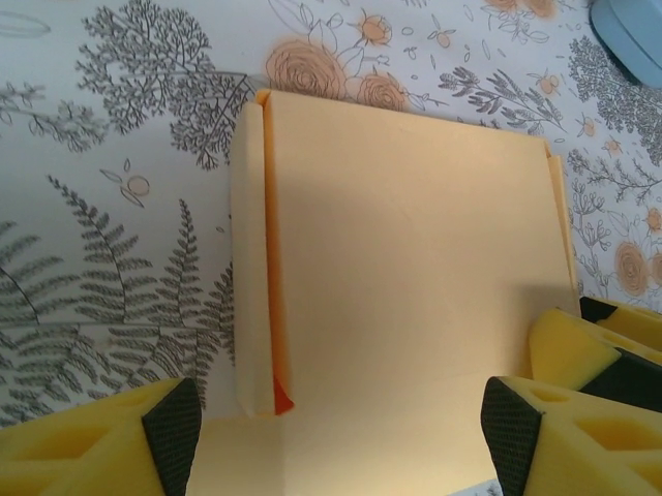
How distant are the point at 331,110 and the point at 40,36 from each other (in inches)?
4.22

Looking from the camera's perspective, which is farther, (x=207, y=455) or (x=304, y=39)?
(x=304, y=39)

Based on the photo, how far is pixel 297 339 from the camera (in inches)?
5.03

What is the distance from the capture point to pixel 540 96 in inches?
10.54

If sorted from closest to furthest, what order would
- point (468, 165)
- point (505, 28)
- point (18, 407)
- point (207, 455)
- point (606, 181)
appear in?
point (18, 407) < point (207, 455) < point (468, 165) < point (505, 28) < point (606, 181)

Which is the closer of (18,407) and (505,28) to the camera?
(18,407)

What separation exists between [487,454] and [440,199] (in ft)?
0.320

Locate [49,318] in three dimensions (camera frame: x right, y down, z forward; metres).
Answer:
(-0.094, 0.023, 0.132)

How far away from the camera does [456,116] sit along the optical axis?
0.229 meters

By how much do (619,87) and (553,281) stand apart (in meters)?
0.234

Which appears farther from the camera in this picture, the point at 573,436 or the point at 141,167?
the point at 141,167

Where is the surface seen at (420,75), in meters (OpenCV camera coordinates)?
(0.047, -0.095, 0.222)

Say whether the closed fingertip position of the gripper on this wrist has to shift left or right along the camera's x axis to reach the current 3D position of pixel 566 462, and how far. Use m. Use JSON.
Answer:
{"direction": "right", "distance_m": 0.034}

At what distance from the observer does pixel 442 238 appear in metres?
0.157

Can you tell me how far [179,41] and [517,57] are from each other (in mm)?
213

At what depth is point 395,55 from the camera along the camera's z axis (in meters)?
0.216

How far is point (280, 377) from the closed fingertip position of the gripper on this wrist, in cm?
3.7

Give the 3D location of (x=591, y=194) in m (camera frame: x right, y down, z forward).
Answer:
(0.177, -0.037, 0.276)

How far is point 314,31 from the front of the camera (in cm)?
19.5

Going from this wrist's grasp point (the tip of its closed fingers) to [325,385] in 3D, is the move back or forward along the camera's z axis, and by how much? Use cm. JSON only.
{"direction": "forward", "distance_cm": 3.6}

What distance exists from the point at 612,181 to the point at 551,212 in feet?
0.488

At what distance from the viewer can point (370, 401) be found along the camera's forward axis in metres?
0.134

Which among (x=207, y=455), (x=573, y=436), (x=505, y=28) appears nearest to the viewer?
(x=573, y=436)

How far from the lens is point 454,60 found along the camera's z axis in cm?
23.6

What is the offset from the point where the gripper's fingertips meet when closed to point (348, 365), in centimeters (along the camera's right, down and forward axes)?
(0.3, 0.4, 3.9)

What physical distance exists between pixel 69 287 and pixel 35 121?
59 millimetres

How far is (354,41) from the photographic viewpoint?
0.205m
